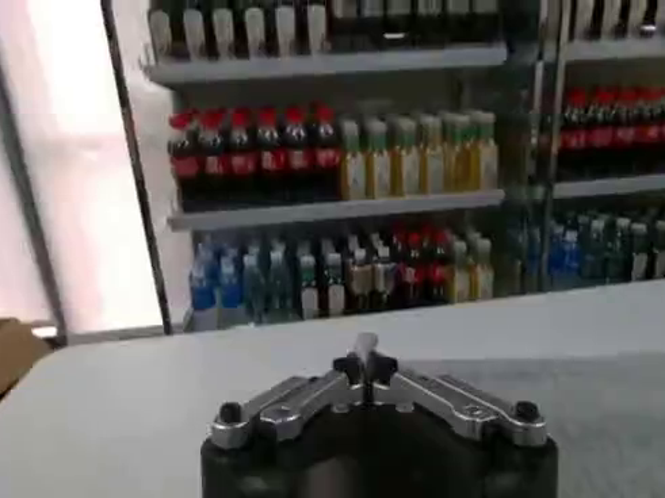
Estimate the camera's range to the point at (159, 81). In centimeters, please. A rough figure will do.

108 cm

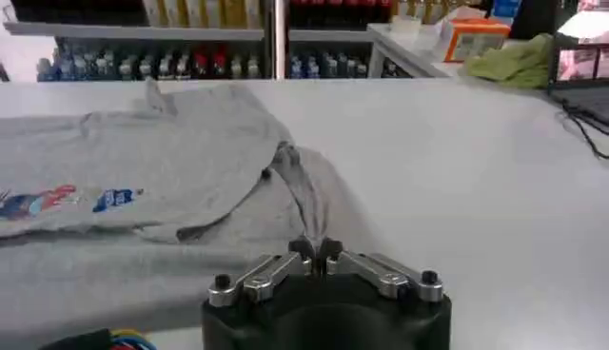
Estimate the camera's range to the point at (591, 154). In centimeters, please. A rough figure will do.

45 cm

